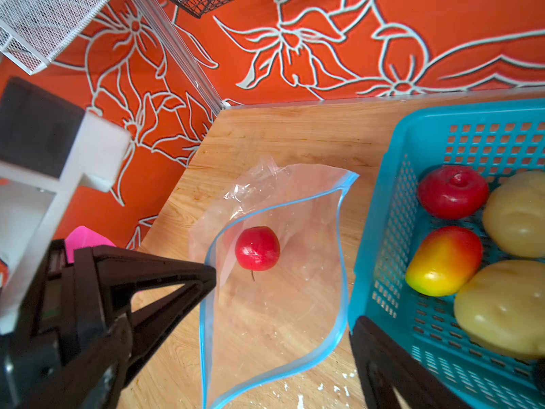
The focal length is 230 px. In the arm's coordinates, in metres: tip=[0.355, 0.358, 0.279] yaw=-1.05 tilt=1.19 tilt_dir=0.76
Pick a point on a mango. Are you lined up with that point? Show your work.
Mango: at (444, 260)
Going straight down, the gripper lands at: (354, 364)
Gap right in the picture ≈ 0.121 m
Gap up in the picture ≈ 0.078 m
Picture right, in the arm's axes = (cos(yaw), sin(yaw)) = (cos(-1.05), sin(-1.05)) = (0.498, -0.867)
Picture up, in the arm's axes = (-sin(yaw), cos(yaw)) = (0.867, 0.498)
Move = gap right × picture right + gap up × picture up = 0.121 × (0.498, -0.867) + 0.078 × (0.867, 0.498) = (0.128, -0.066) m
Target = tip + move = (0.355, 0.358) + (0.128, -0.066) = (0.483, 0.292) m
Distance to move = √(0.128² + (-0.066)²) = 0.144 m
Lined up (within 0.02 m)? 0.144 ≥ 0.02, so no
